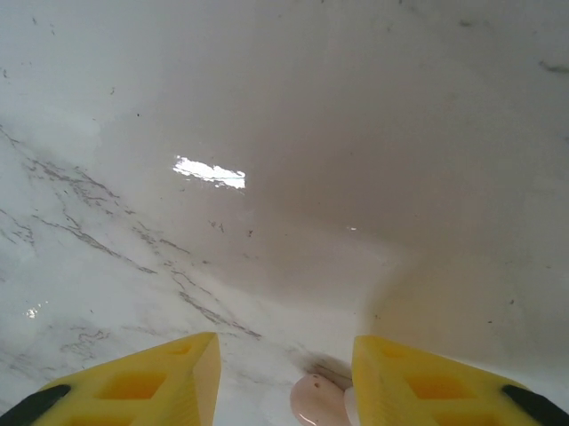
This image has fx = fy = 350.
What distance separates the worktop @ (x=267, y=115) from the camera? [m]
Roughly 0.074 meters.
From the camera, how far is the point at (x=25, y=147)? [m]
About 0.101 meters.
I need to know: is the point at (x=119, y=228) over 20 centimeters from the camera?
Nope
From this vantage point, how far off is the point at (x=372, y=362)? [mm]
Roughly 74 millimeters.
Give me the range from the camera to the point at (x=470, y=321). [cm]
8.4 centimeters from the camera.
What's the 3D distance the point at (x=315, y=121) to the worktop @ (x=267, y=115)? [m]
Approximately 0.010 meters.
